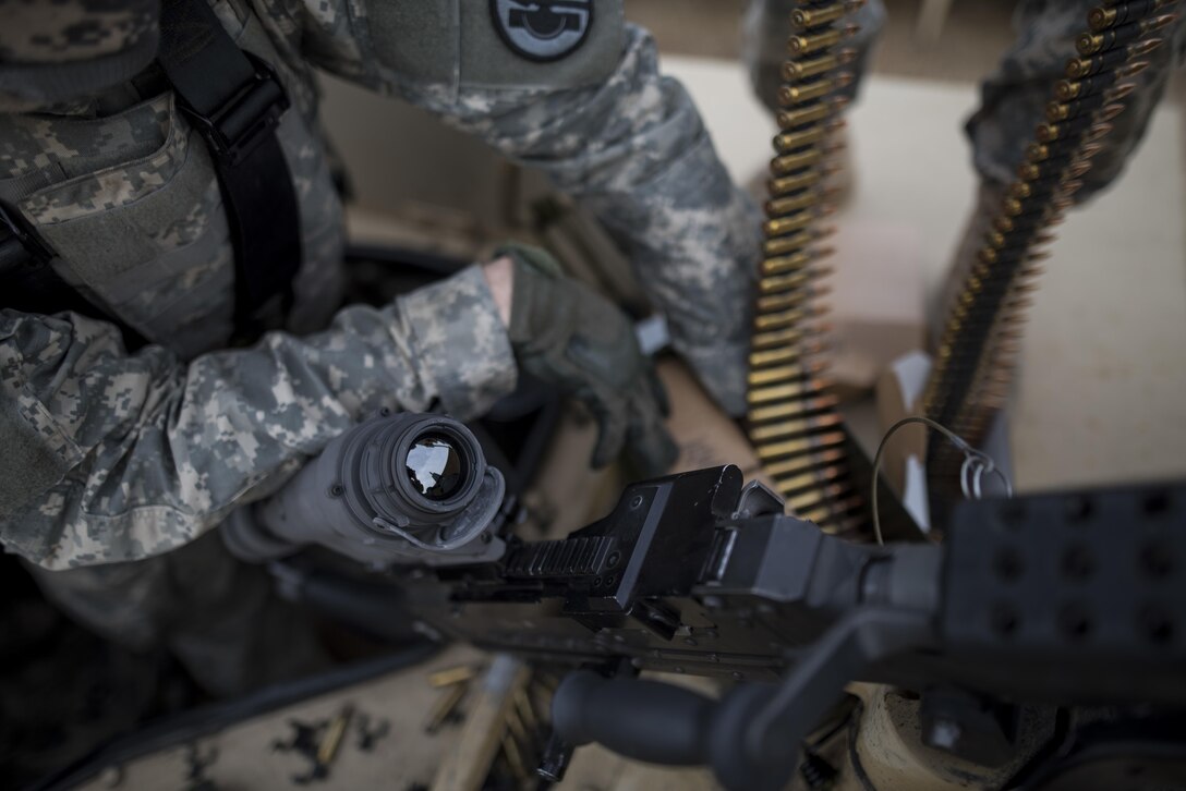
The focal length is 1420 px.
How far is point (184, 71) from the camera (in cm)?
90.5
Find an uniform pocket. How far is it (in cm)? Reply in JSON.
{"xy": [146, 232], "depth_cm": 92.8}
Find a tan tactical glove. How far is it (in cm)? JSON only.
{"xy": [590, 359], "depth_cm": 106.5}
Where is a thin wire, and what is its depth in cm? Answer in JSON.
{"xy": [966, 470], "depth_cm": 93.3}
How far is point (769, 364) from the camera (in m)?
1.17
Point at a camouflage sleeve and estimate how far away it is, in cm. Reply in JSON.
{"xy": [619, 182], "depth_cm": 106.4}
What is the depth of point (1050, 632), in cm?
66.0
